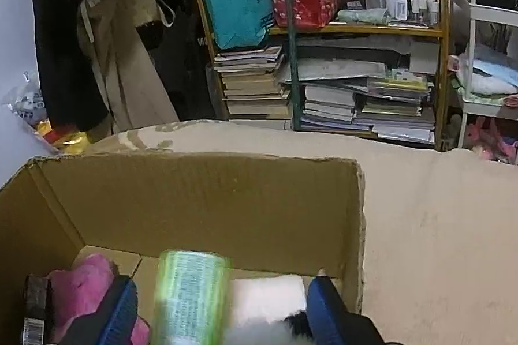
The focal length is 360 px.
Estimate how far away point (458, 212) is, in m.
0.284
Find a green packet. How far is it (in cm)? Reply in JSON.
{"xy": [189, 329], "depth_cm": 14.1}
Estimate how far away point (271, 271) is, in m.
0.266
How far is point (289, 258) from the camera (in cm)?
24.9
